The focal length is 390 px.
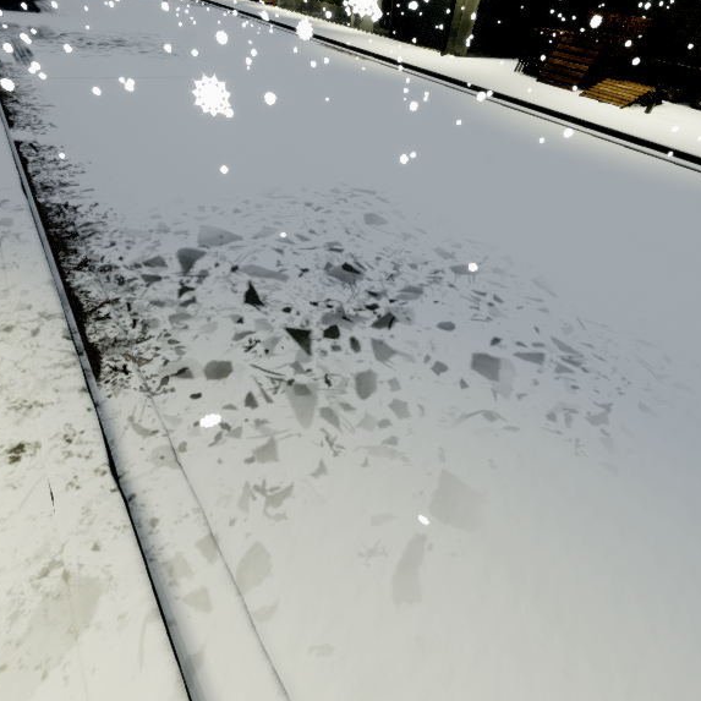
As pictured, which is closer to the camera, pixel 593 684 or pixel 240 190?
pixel 593 684

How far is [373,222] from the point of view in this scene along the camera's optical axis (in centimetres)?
638

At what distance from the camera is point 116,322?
4.03 metres

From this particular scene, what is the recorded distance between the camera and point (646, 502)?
10.7 feet

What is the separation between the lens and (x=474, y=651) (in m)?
2.42

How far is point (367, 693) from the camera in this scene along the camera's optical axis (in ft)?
7.34

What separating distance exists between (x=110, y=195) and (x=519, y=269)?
21.0 ft

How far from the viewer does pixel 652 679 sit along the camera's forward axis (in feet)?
7.94

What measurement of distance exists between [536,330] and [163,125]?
353 inches

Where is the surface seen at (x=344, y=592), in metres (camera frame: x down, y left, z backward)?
(1.56, 0.04, -2.57)

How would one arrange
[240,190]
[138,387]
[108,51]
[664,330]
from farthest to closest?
[108,51]
[240,190]
[664,330]
[138,387]

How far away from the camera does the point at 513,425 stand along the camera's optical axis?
367 centimetres

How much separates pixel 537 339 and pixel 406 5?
2885 cm

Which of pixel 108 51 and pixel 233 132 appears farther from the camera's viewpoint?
pixel 108 51

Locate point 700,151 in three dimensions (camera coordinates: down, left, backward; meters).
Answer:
(-5.92, -10.36, -11.35)

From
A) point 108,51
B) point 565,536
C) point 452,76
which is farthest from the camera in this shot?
point 452,76

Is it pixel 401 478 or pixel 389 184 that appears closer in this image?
pixel 401 478

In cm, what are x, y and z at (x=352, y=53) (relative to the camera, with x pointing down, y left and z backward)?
(-1508, -13, -1941)

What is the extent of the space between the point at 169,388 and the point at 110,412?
491 mm

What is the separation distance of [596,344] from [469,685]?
386 centimetres

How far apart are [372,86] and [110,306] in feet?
46.7

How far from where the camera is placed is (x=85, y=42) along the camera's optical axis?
14.5 m

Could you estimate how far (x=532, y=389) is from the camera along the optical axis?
4033 millimetres
